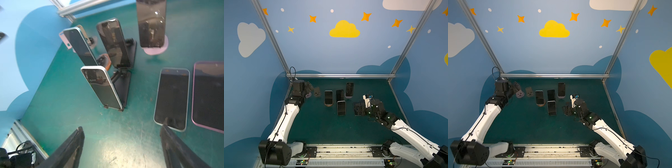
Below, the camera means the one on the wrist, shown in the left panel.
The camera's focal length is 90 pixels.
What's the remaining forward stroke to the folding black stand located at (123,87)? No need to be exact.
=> Estimated 8 in.
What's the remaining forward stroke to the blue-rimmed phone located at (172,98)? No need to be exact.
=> Estimated 5 in.
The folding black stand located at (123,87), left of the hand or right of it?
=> The folding black stand located at (123,87)? right.
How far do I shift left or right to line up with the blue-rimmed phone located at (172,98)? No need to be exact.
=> It comes to 6 in to the right.
